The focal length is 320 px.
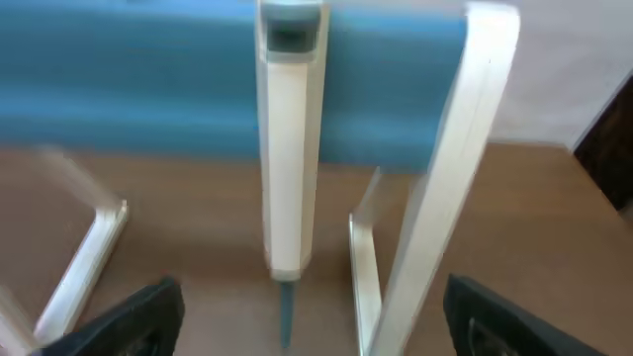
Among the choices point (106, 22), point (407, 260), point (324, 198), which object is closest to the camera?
point (106, 22)

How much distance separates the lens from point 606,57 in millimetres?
436

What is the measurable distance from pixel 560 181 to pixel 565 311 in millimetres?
208

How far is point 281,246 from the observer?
0.159 metres

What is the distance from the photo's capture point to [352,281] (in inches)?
13.57

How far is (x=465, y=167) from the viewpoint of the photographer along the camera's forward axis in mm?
162

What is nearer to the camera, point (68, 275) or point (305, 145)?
point (305, 145)

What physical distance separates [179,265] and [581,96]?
588 mm

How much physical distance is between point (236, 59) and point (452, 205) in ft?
0.432

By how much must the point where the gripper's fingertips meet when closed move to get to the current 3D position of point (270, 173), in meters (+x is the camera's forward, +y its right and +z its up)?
(0.044, -0.020, 0.038)

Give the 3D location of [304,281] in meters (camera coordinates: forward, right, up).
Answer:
(0.342, -0.011, -0.106)

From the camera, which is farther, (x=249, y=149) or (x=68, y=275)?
(x=68, y=275)

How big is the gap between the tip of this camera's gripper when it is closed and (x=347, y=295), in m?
0.254

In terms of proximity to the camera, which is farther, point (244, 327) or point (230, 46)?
point (244, 327)

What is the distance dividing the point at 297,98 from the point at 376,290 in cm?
25.2

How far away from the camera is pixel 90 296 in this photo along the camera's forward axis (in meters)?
0.315

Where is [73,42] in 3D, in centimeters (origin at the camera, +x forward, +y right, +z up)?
(13.6, -10.2, 5.9)

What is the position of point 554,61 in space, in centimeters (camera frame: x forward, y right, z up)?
(43.7, 32.6, 16.2)

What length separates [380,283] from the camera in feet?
1.132

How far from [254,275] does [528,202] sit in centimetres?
37.0

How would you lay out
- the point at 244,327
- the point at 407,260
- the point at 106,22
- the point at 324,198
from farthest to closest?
the point at 324,198
the point at 244,327
the point at 407,260
the point at 106,22

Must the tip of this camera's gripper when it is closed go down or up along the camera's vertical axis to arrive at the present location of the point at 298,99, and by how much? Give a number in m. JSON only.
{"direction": "up", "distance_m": 0.067}

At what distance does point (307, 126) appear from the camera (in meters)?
0.135

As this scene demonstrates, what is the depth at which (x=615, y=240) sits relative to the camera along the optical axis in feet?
1.314

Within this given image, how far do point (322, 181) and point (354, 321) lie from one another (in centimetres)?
18.4

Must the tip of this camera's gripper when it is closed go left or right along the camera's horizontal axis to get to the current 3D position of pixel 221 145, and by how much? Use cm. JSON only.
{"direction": "left", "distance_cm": 4.7}

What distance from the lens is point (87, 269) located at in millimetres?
318
